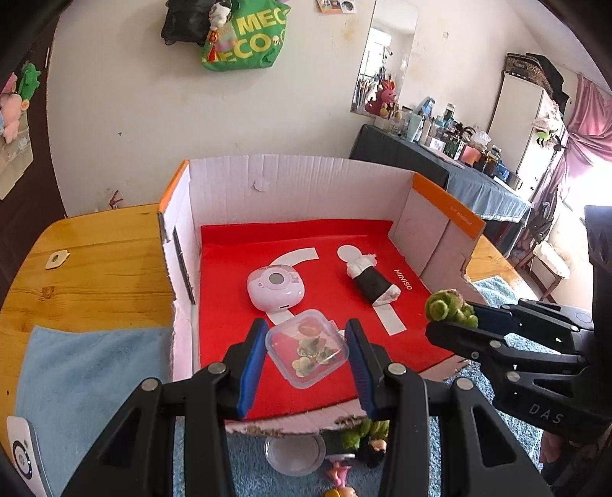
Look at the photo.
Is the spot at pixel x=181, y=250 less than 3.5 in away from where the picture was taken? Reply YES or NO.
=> NO.
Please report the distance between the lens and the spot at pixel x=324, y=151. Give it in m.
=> 1.224 m.
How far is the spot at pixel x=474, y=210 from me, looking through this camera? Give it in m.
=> 0.877 m.
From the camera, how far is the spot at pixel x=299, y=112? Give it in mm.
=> 1023 mm.
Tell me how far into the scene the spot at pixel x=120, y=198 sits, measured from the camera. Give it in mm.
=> 984 mm.
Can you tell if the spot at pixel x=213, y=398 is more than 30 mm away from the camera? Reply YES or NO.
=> YES.
